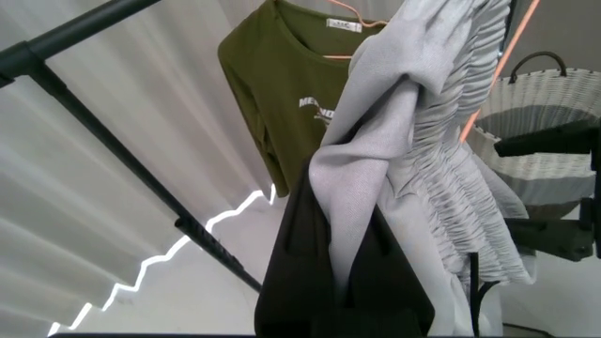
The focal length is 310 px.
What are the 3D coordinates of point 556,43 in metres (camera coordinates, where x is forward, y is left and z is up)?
(1.372, -1.178, 0.587)

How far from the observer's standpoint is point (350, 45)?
1.727ft

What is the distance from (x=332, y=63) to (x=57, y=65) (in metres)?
0.902

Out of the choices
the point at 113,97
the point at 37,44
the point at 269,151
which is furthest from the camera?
the point at 113,97

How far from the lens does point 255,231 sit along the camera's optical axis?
150.6 cm

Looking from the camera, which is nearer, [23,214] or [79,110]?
[79,110]

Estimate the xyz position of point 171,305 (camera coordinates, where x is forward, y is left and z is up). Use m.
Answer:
(1.378, 0.581, -0.613)

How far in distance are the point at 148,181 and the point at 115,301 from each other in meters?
1.289

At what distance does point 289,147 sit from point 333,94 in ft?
0.762

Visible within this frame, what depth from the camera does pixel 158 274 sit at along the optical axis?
4.946 feet

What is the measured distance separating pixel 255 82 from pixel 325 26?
0.211 m

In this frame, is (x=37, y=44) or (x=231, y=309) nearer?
(x=37, y=44)

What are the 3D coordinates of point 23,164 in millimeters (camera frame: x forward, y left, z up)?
(1030, 948, 24)

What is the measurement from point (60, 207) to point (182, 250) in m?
0.575

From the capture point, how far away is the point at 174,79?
3.703ft

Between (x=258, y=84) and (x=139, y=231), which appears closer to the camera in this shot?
(x=258, y=84)

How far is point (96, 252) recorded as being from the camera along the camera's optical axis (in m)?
1.347

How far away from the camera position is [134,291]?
1483mm

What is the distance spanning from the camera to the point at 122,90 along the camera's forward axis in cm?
106.6

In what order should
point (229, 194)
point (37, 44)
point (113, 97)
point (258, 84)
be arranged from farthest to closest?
1. point (229, 194)
2. point (113, 97)
3. point (258, 84)
4. point (37, 44)

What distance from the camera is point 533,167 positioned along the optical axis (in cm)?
86.8

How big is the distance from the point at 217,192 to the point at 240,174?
15.0 centimetres

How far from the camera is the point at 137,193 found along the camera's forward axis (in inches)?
51.40
